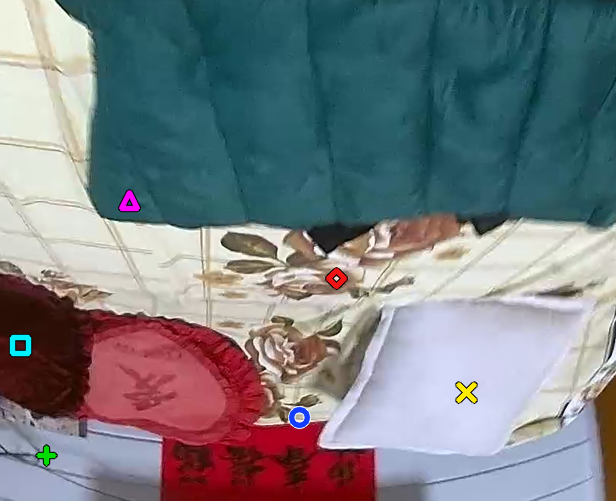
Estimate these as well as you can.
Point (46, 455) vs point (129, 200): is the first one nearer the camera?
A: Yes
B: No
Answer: B: No
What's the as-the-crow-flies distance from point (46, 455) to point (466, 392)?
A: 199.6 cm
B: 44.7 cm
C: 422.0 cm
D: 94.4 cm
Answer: D: 94.4 cm
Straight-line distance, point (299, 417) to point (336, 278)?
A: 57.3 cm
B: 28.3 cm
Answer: A: 57.3 cm
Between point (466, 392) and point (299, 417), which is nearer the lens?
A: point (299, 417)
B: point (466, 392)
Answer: B: point (466, 392)
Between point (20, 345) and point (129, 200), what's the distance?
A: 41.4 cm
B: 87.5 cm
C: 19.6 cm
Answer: B: 87.5 cm
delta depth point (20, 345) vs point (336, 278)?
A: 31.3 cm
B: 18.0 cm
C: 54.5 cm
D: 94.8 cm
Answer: A: 31.3 cm
